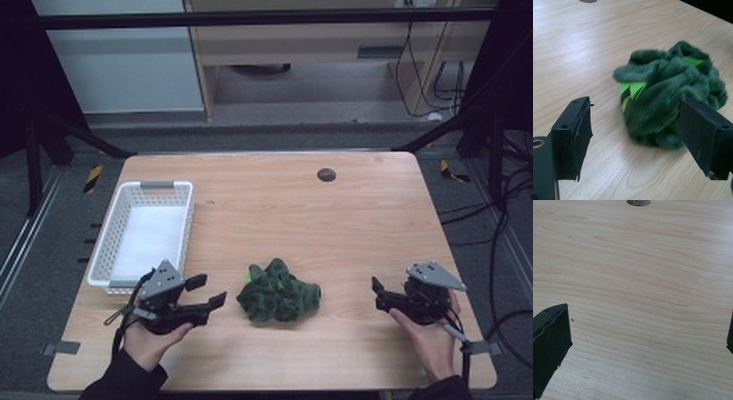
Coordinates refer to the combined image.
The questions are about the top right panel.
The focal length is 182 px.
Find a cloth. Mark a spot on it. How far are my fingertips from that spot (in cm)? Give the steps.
Where the fingertips would meet: pixel (631, 112), depth ≈ 11.4 cm
Cloth: pixel (672, 97), depth ≈ 16.1 cm
Forward = object depth - fingertip depth = 16.1 - 11.4 = 4.7 cm
Right of the fingertips ≈ 4.0 cm
Down from the fingertips ≈ -0.9 cm
Total distance = √(forward² + right² + down²) = √(4.7² + 4.0² + (-0.9)²) = 6.2 cm
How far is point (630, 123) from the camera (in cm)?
19.2
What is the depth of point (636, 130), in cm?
18.5
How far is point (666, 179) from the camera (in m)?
0.18
